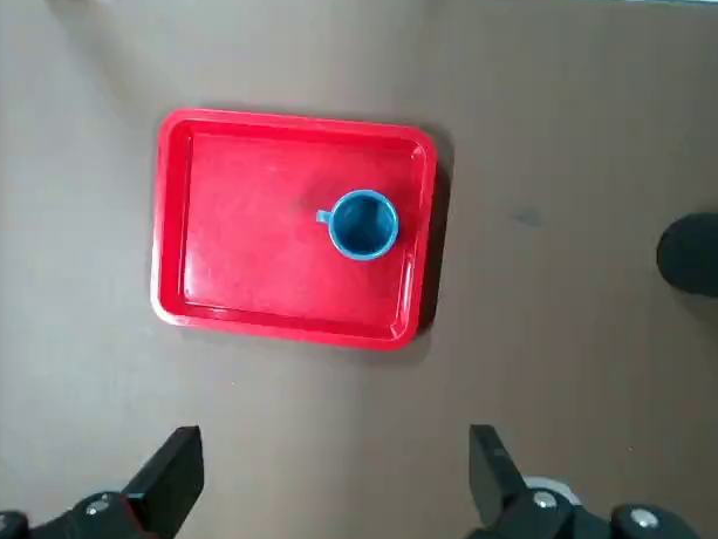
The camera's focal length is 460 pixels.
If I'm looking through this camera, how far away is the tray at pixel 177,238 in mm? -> 577
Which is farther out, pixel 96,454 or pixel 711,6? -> pixel 96,454
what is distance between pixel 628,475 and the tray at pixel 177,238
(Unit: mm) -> 648
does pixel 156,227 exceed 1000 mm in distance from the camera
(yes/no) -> No.
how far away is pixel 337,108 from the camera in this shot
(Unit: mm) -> 554
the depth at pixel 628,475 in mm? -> 568
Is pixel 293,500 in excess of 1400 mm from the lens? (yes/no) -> No.
